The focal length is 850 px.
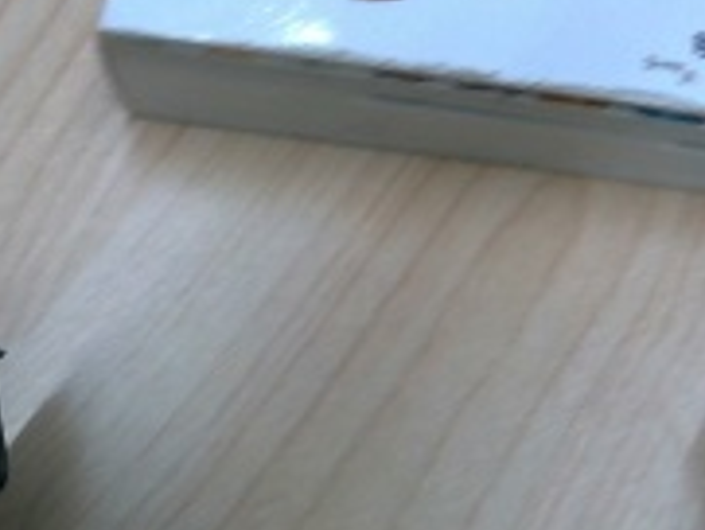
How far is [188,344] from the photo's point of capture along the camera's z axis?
101 millimetres

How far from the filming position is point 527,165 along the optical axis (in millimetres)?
113

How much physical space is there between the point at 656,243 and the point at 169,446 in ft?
0.21

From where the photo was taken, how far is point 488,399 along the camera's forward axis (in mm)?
98

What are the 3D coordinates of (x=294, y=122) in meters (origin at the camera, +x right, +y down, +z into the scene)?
(-0.008, -0.018, 0.112)

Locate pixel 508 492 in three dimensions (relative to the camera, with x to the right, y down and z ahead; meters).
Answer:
(0.017, 0.025, 0.092)

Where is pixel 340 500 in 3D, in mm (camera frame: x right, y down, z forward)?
(-1, 26, 92)

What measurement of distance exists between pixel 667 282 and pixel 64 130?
0.08m

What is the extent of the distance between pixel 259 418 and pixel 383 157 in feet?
0.13

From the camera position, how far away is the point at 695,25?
10.4cm

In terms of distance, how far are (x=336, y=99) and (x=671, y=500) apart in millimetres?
62

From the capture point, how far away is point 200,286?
10.4 centimetres

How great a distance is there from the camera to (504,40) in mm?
102

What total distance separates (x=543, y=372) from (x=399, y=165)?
33 mm

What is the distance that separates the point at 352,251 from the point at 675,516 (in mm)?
49

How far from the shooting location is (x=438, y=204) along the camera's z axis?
110 mm

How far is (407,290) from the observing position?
0.343 ft

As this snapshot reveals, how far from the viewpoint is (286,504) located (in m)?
0.09
